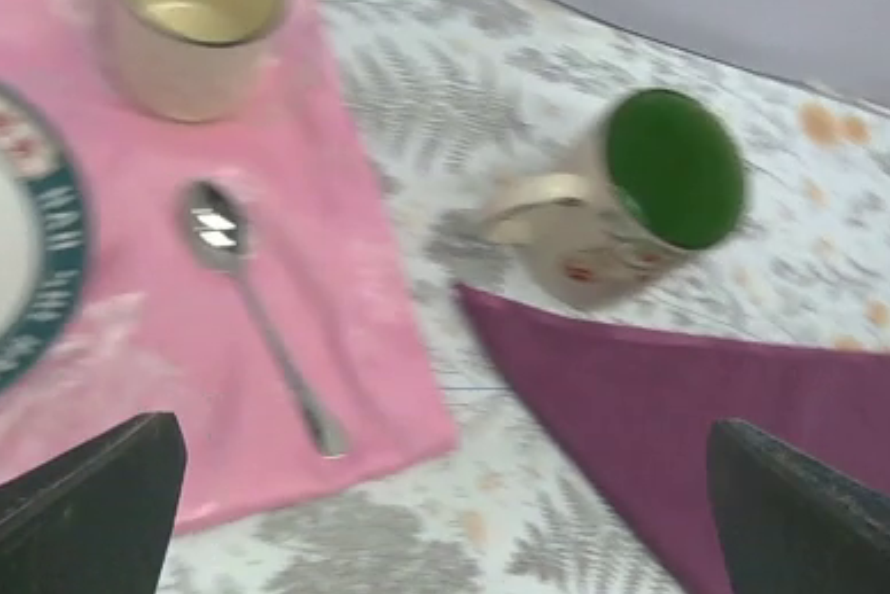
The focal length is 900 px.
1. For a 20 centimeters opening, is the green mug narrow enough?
yes
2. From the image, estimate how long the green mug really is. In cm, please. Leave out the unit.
14.2
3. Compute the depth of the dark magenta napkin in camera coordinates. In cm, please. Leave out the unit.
58.0
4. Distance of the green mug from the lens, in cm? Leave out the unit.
55.0
